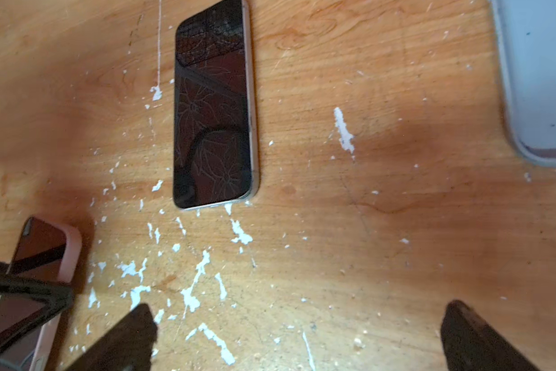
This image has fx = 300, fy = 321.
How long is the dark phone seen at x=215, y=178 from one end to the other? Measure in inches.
5.7 in

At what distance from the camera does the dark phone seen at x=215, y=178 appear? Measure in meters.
0.204 m

